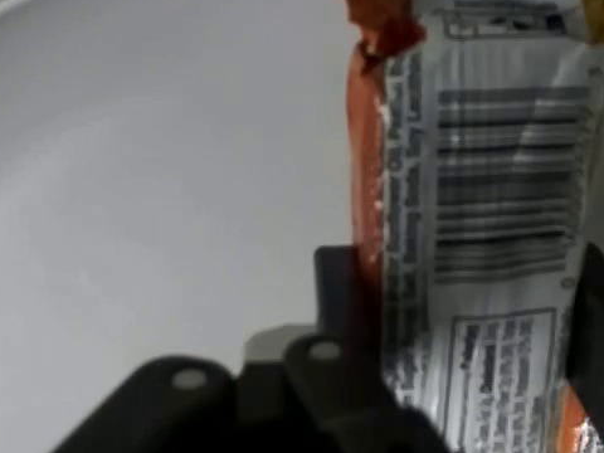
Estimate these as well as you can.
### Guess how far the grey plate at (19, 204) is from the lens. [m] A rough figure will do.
Seen from the camera, the grey plate at (19, 204) lies at a depth of 0.22 m.

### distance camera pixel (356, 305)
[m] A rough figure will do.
Pixel (356, 305) has a depth from the camera of 0.15 m.

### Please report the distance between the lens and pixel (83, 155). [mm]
From the viewpoint of this photo, pixel (83, 155) is 211 mm away.

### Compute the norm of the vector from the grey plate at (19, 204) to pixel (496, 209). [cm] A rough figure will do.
The segment joining the grey plate at (19, 204) and pixel (496, 209) has a length of 12 cm.

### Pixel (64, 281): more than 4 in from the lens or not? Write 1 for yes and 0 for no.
1

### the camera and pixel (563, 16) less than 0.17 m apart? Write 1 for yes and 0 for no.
1

